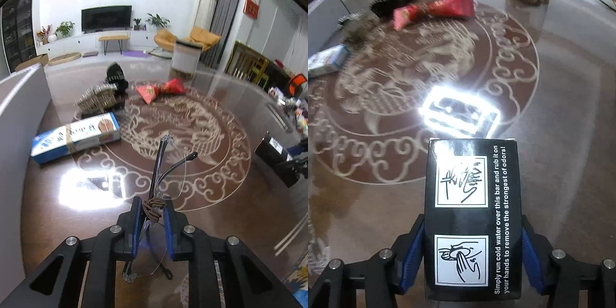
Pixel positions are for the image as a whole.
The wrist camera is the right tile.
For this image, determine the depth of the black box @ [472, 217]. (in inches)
~3.7 inches
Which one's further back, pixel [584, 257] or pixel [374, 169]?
pixel [374, 169]
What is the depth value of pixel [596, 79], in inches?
~6.9 inches
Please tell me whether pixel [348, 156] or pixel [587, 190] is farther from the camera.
pixel [348, 156]
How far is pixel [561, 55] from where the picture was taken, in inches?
~7.5 inches
